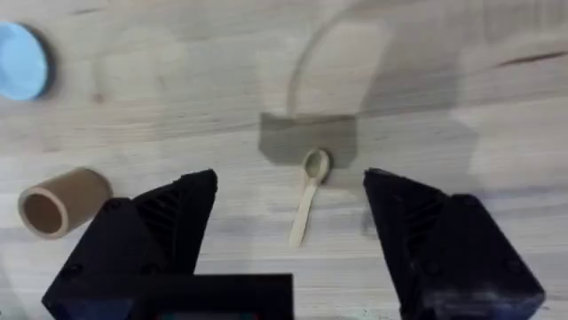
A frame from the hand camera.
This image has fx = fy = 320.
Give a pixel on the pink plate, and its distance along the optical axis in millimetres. There isn't a pink plate in this view.
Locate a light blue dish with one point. 18,60
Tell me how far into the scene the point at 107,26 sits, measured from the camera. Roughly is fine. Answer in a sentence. From where the picture was taken, the point at 107,26 is about 319 millimeters away.
